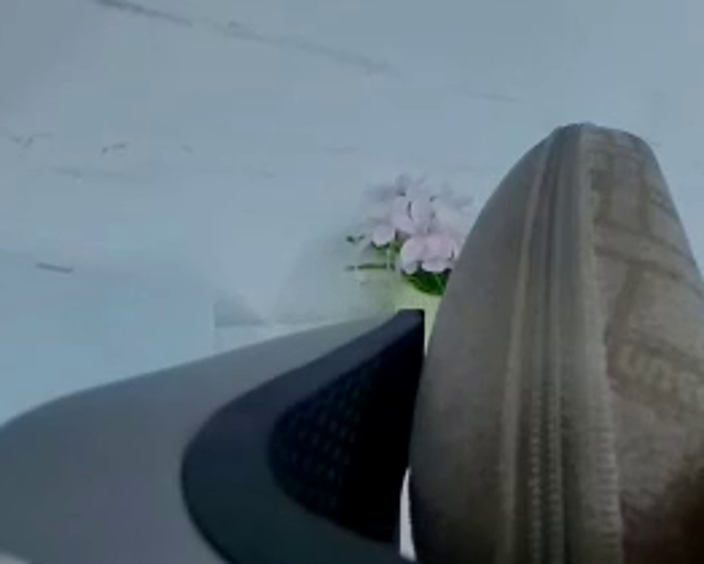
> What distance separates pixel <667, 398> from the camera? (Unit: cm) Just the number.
5.9
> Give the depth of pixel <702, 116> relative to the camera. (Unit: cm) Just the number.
67.7
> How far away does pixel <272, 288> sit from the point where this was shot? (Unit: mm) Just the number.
502
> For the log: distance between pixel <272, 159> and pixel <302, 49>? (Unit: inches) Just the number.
4.7
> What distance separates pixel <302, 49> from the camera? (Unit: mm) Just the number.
396
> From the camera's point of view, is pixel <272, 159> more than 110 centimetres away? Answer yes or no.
No
